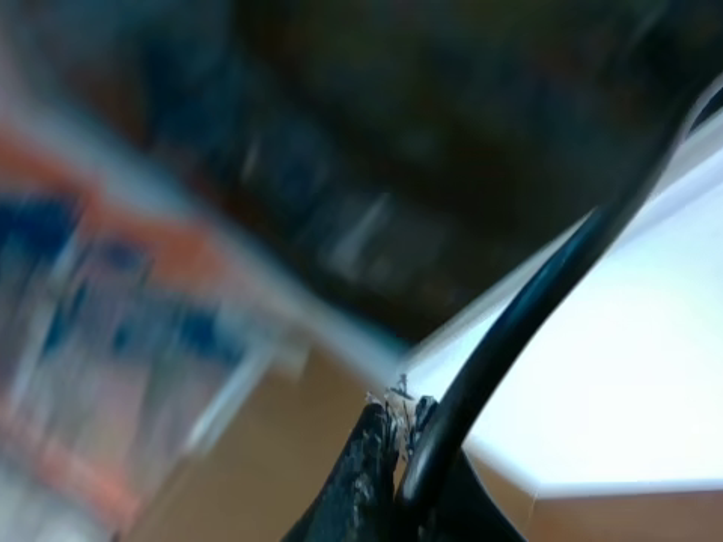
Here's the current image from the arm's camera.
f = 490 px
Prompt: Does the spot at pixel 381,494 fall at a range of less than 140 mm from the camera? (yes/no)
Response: yes

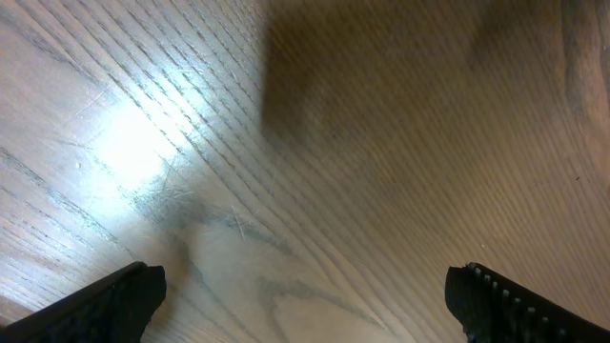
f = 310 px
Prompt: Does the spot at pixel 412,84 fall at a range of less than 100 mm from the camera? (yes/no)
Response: no

